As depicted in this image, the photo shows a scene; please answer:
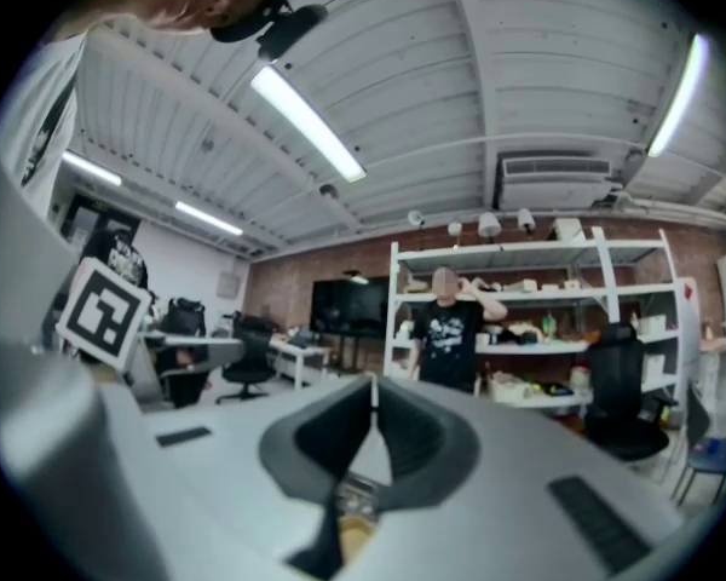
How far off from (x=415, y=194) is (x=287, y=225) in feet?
7.791

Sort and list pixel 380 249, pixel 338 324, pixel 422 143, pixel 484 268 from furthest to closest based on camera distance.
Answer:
pixel 380 249
pixel 338 324
pixel 484 268
pixel 422 143

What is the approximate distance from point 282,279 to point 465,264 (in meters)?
3.458

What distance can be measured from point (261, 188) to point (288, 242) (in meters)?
1.788

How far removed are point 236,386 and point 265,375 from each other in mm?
985

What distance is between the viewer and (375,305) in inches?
76.68

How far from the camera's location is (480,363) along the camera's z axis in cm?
159.2

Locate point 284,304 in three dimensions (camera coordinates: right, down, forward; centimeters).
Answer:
(-156.6, 28.1, 352.1)

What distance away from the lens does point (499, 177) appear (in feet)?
4.780

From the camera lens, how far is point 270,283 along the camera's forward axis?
13.111 feet

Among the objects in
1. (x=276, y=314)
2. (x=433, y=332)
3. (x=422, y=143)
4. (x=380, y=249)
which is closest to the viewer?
(x=433, y=332)

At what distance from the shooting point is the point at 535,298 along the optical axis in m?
1.041

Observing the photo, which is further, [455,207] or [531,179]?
[455,207]

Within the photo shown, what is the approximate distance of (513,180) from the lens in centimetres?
126.8

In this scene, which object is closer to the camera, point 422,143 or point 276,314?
point 422,143

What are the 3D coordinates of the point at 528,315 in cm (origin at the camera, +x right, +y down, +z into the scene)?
(166.8, 26.2, 143.4)

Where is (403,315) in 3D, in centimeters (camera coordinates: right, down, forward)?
(47.3, 29.2, 208.6)

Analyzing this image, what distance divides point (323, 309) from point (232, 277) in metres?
3.850

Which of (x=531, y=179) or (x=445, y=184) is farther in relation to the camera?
(x=445, y=184)

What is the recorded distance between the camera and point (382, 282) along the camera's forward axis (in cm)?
196.1

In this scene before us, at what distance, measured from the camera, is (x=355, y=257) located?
284.2cm

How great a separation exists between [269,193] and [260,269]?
2.617 m

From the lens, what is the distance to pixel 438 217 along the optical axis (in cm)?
213.2
